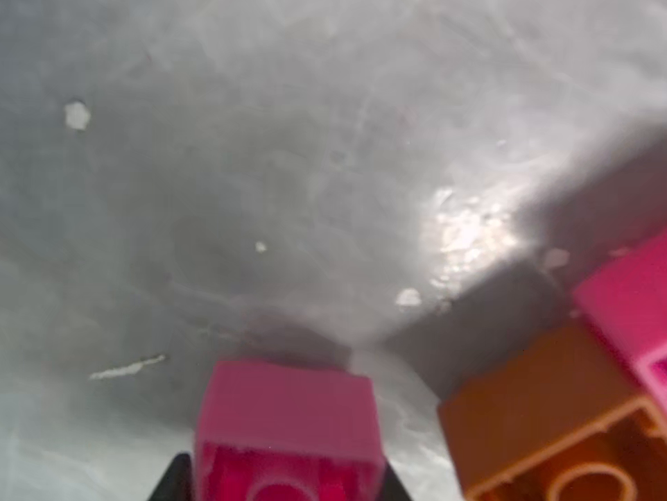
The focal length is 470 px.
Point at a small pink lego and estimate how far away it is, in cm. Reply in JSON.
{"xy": [290, 461], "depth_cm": 8.1}
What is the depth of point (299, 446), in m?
0.077
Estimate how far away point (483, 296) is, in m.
0.091
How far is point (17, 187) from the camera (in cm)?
9.0
